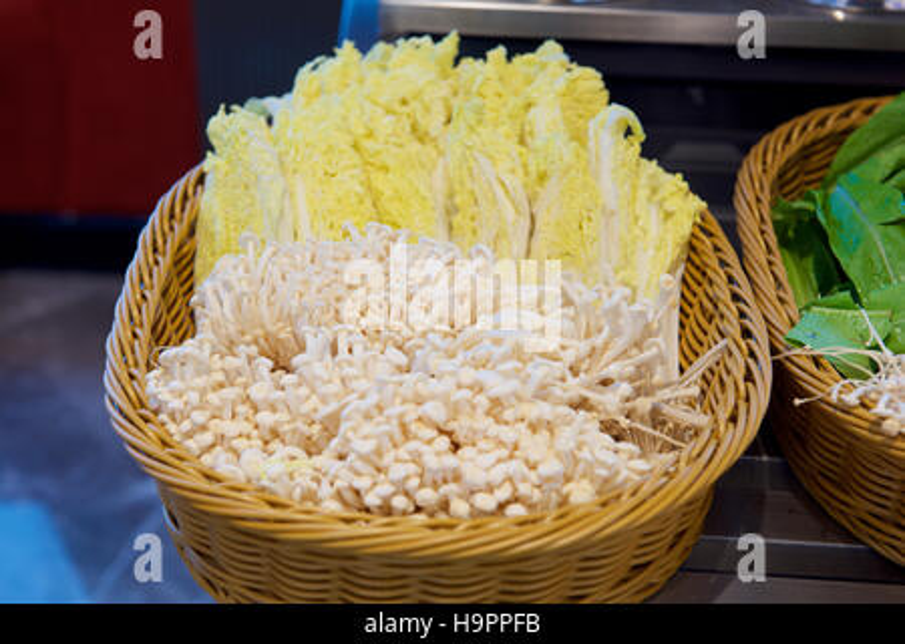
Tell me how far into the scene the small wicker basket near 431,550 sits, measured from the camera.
Roughly 644 mm
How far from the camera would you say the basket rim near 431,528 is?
Roughly 669 mm
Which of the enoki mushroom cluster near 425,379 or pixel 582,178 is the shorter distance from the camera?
The enoki mushroom cluster near 425,379
